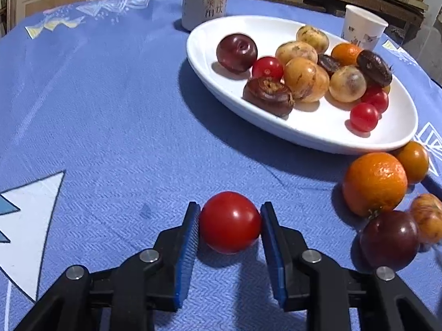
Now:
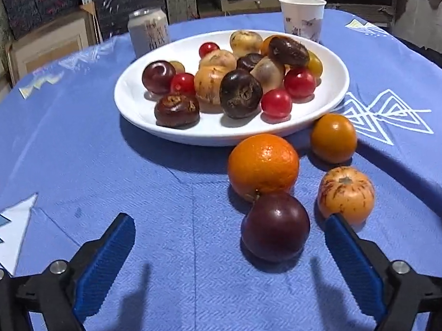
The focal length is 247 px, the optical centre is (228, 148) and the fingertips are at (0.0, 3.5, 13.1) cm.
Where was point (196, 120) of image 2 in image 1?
[287, 115]
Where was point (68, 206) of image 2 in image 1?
[126, 200]
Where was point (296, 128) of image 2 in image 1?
[386, 148]
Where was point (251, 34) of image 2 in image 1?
[320, 33]
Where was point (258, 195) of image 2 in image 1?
[377, 211]
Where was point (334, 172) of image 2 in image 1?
[426, 198]
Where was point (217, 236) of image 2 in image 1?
[332, 249]
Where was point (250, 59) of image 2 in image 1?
[327, 61]
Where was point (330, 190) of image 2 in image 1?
[432, 215]
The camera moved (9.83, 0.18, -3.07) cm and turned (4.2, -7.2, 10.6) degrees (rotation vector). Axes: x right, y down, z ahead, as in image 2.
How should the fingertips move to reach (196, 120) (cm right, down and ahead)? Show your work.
Same point in image 1: (287, 115)
Lens distortion: small
Without the rotation = (287, 115) rotated by (-4.2, 7.2, -10.6) degrees = (314, 119)
Disparity in x = 314 - 196 = 118 px
Pixels from centre = 314 - 228 = 86 px
Depth = (focal length * move right - pixels from centre * move ahead) / disparity = (247 * 9.83 - 86 * (-3.07)) / 118 = (2428.01 - (-264.02)) / 118 = 2692.03 / 118 = 22.8 cm
Right of the camera = (x - centre x) * depth / focal length = (196 - 228) * 22.8 / 247 = -3.0 cm
Down from the camera = (y - centre y) * depth / focal length = (120 - 148) * 22.8 / 247 = -2.6 cm
Offset = (right, down, depth) - fingertips = (-3.0, -2.6, 22.8) - (0.0, 3.5, 13.1) = (-3.0, -6.1, 9.7) cm
Is that point where the fingertips would close? no
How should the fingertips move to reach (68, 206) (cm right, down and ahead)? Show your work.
Same point in image 1: (126, 200)
Lens distortion: too large to triangulate
Estimated depth ~ 17.5 cm
Right of the camera ~ -13.7 cm
Down from the camera ~ 4.9 cm
Offset = (right, down, depth) - fingertips = (-13.7, 4.9, 17.5) - (0.0, 3.5, 13.1) = (-13.7, 1.4, 4.4) cm
Is that point where the fingertips would close? no
